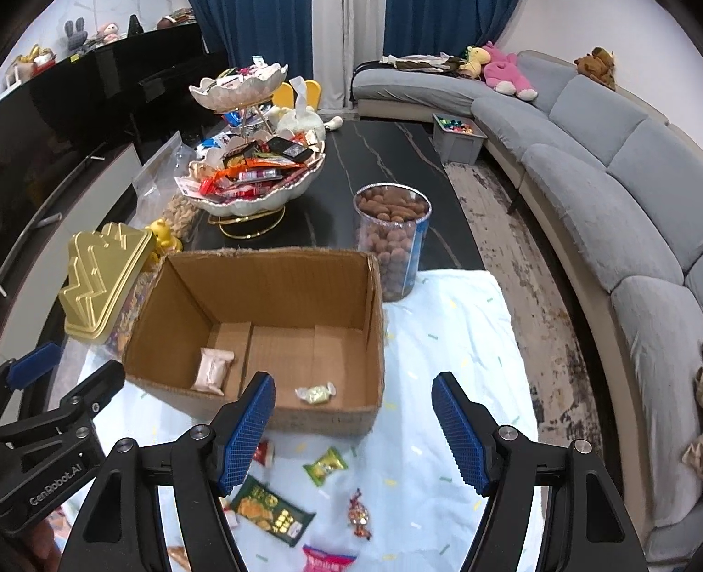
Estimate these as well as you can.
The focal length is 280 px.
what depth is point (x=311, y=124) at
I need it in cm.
64.7
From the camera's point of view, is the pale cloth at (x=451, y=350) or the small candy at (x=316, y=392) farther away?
pale cloth
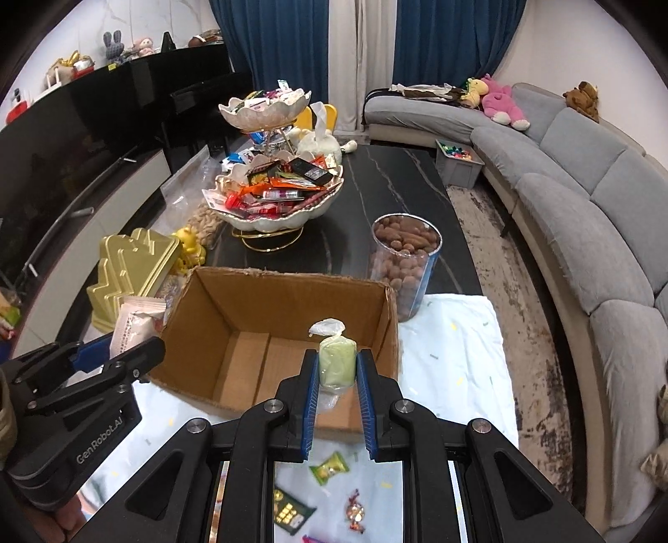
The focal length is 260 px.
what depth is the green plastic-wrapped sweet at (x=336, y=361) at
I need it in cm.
11.3
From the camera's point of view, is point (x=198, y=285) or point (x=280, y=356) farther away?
point (x=280, y=356)
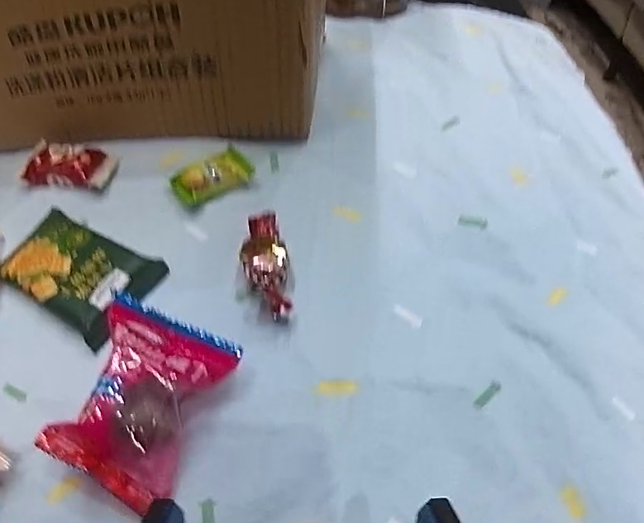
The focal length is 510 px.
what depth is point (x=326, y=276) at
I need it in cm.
23.4
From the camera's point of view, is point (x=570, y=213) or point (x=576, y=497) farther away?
point (x=570, y=213)
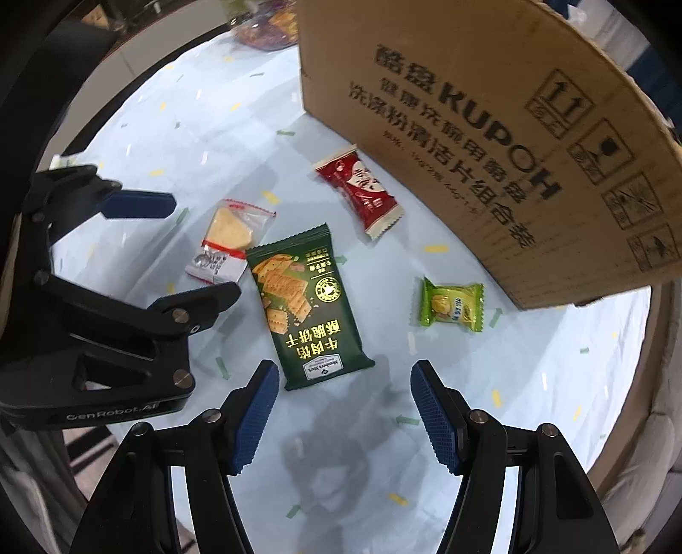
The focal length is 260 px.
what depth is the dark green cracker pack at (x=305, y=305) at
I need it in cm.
14.4
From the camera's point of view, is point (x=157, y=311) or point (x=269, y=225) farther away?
point (x=269, y=225)
